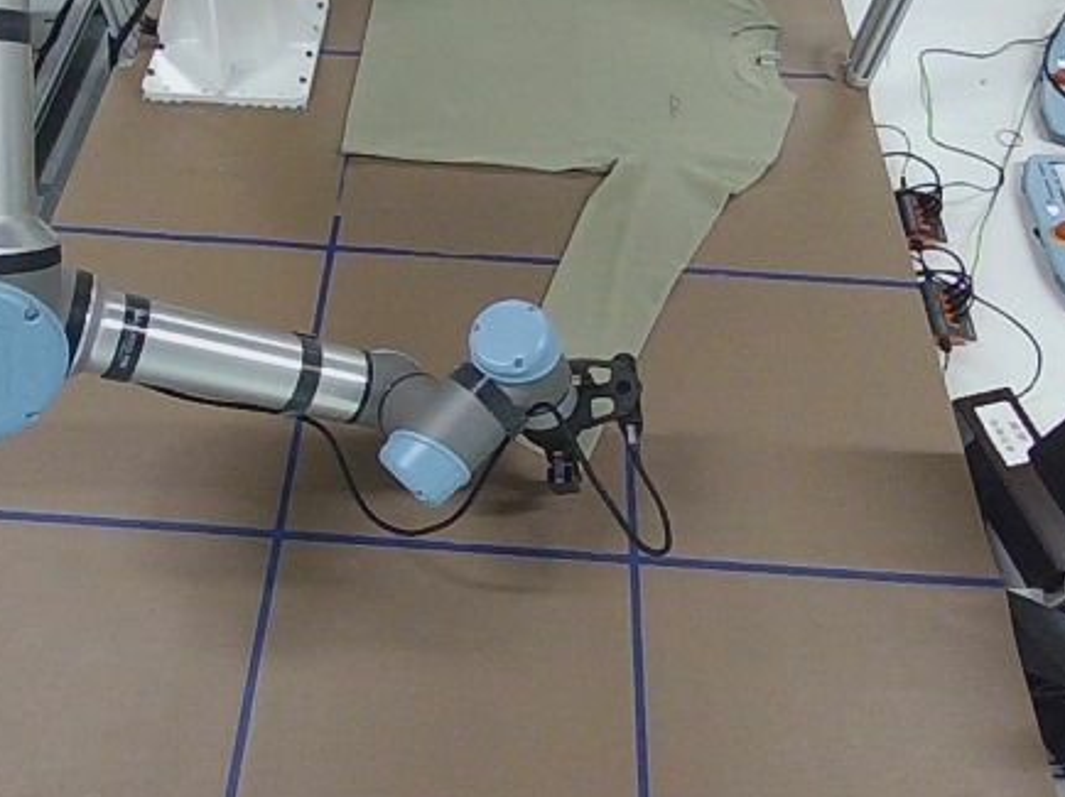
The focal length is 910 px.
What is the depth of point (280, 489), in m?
1.054
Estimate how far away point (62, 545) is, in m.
1.013
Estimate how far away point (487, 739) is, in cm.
90.5
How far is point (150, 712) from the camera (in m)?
0.915
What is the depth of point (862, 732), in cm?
90.9
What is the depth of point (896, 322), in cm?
118.9
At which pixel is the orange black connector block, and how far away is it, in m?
(923, 219), 1.375 m
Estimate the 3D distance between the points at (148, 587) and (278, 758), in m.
0.231
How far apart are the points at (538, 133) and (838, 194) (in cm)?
44.4
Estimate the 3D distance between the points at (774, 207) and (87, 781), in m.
1.094
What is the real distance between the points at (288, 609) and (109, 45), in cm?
93.8
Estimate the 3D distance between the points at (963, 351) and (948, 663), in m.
0.492
